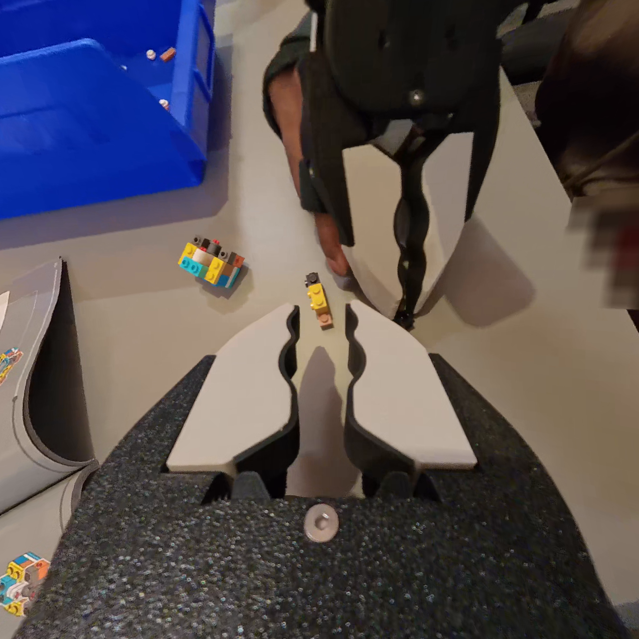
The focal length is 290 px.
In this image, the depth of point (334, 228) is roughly 155 millimeters.
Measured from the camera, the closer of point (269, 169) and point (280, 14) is point (269, 169).
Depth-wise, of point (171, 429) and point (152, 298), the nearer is point (171, 429).
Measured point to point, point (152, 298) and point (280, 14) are 318 millimeters apart.
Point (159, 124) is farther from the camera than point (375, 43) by 77 millimeters.
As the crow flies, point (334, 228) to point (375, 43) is 72 millimeters.
